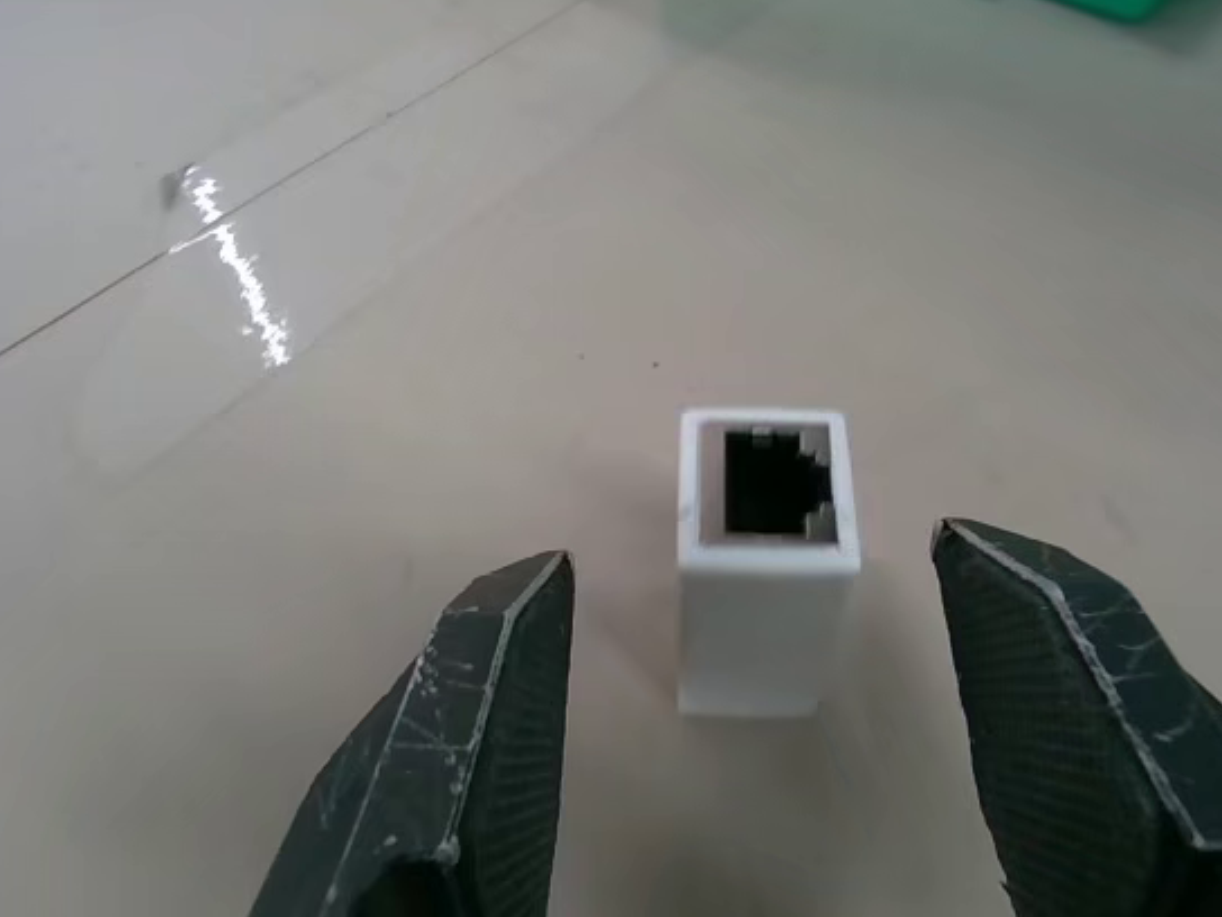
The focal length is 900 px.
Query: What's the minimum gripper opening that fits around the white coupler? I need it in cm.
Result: 1.6
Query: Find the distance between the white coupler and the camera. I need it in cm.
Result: 8.2
